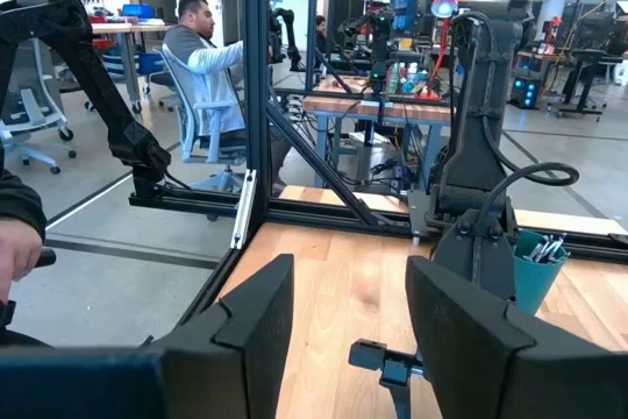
What's the z-distance of the teal cup from the camera?
A: 45 centimetres
B: 22 centimetres
C: 11 centimetres
-> A
With respect to the gripper, is the teal cup located on the left or on the right?
A: left
B: right
-> B
